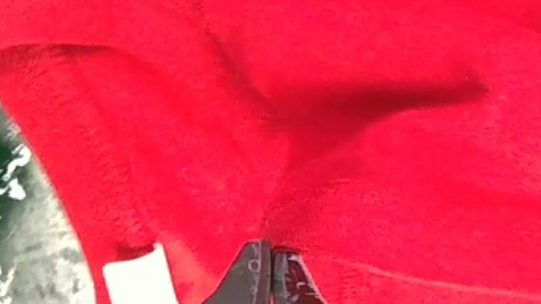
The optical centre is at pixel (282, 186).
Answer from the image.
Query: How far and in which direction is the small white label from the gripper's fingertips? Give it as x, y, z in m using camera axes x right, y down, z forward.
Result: (-0.046, 0.015, 0.060)
